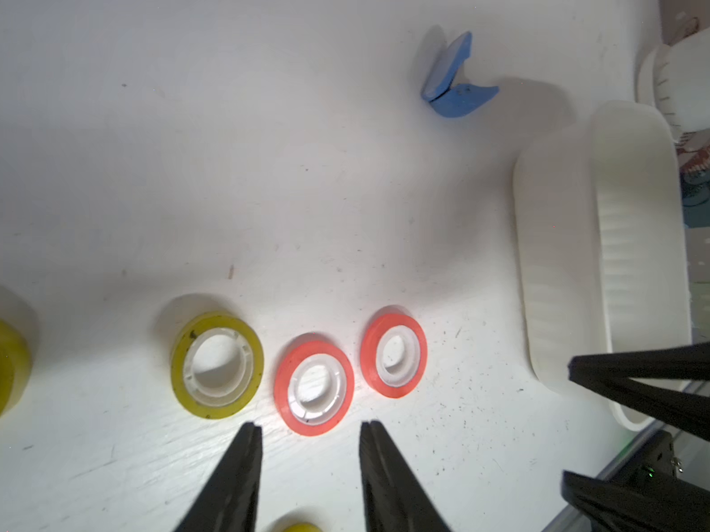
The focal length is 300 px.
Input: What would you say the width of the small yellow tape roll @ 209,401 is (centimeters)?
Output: 4.4 centimeters
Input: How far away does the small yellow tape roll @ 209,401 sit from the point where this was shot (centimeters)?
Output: 15.1 centimeters
